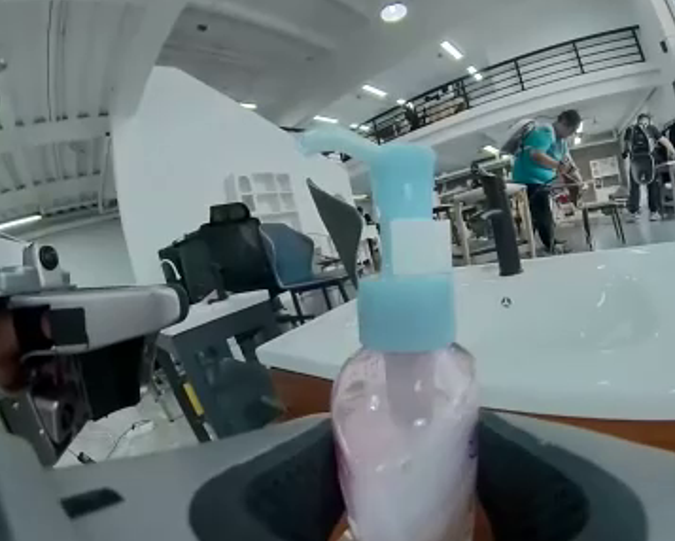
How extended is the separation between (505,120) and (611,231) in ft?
11.040

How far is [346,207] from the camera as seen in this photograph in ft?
2.745

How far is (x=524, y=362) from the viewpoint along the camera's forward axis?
0.186m

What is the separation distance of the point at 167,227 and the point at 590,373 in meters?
3.709

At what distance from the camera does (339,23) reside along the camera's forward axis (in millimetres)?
5445

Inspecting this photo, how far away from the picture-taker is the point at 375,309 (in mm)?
69

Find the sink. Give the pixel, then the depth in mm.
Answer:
[643, 320], 168 mm

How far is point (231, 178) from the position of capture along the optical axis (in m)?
3.895

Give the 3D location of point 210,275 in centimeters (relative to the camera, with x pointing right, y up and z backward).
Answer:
(-105.6, -3.5, -239.8)

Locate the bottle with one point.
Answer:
(401,460)

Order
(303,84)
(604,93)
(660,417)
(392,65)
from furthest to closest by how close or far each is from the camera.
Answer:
(303,84)
(392,65)
(604,93)
(660,417)

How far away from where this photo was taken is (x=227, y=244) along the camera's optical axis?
2.336m

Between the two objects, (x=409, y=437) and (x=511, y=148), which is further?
(x=511, y=148)

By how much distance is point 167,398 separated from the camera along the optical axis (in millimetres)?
2438

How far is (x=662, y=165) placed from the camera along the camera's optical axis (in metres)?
2.038

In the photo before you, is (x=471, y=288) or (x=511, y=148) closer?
(x=471, y=288)

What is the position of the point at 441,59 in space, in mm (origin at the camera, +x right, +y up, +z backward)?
(2202, 5120, -5661)

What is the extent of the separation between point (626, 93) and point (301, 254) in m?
6.123

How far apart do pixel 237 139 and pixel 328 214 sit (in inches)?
151.75
